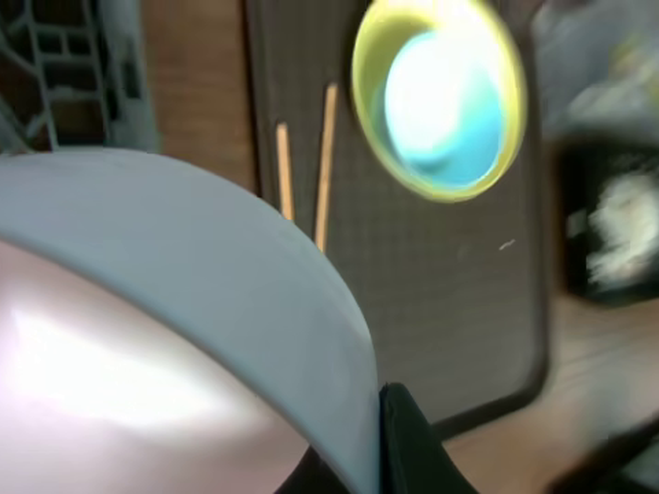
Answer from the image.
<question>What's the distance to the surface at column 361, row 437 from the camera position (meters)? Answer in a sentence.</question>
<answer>In this image, the depth of the surface at column 361, row 437 is roughly 0.067 meters.</answer>
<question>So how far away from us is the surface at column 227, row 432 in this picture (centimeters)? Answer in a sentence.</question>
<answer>The estimated depth of the surface at column 227, row 432 from the camera is 11.9 centimeters.</answer>
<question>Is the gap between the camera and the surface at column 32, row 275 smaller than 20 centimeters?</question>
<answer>Yes</answer>
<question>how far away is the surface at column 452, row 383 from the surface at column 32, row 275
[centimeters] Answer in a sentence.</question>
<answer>distance from the surface at column 32, row 275 to the surface at column 452, row 383 is roughly 36.8 centimeters</answer>
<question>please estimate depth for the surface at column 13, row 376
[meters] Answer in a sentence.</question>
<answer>Measured from the camera, the surface at column 13, row 376 is 0.113 meters away.</answer>
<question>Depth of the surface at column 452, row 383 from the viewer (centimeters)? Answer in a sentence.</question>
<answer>The surface at column 452, row 383 is at a depth of 40.5 centimeters.</answer>
